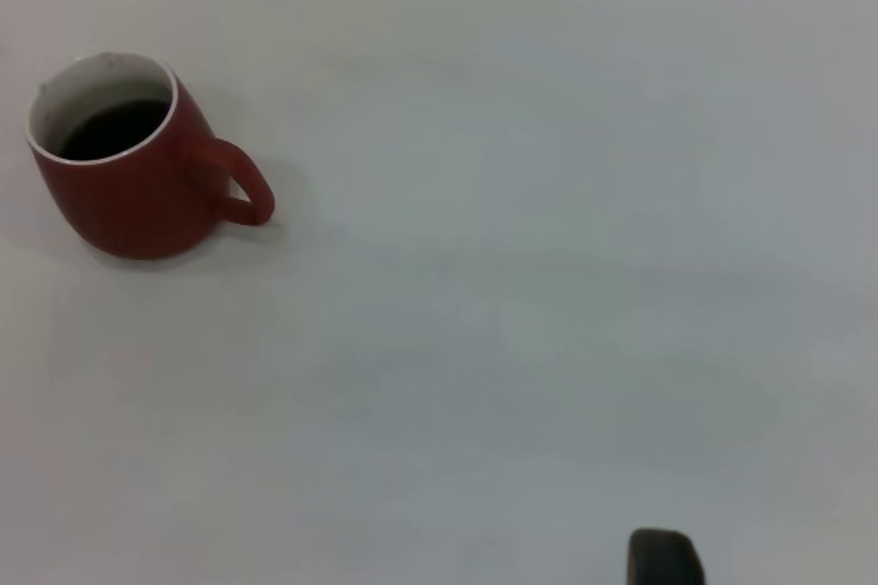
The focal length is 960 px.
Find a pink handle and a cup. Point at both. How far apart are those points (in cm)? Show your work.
Pink handle: pixel (213, 152), depth ≈ 52.9 cm
Cup: pixel (146, 200), depth ≈ 53.4 cm
Difference in the image plane ≈ 4.5 cm
Depth difference = 53.4 − 52.9 = 0.5 cm
Distance = √(difference in the image plane² + depth difference²) = √(4.5² + 0.5²) = 4.5 cm
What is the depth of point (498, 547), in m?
0.490
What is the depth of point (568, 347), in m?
0.549
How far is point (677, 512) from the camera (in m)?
0.500
